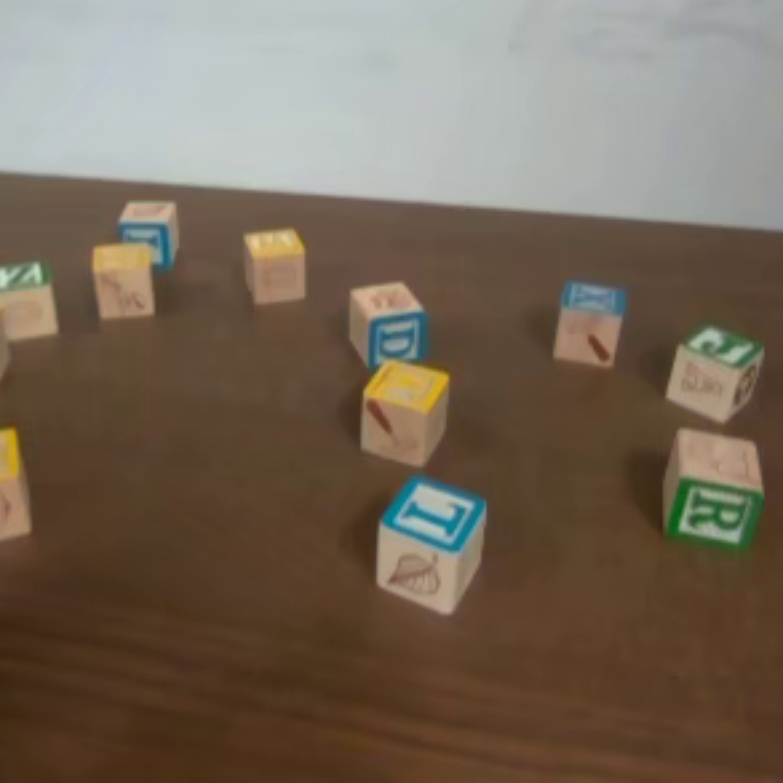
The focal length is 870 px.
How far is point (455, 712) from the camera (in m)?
0.274
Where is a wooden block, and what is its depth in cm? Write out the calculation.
Location: (434, 517)
Edges: (411, 599), (448, 487)
Apparent size = √((448 - 411)² + (599 - 487)²) = 118 px
Real size ≈ 4.1 cm
Depth = focal length × real size / apparent size = 870 × 4.1 / 118 = 30.2 cm
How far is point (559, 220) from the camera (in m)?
0.608
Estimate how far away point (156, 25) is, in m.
0.600
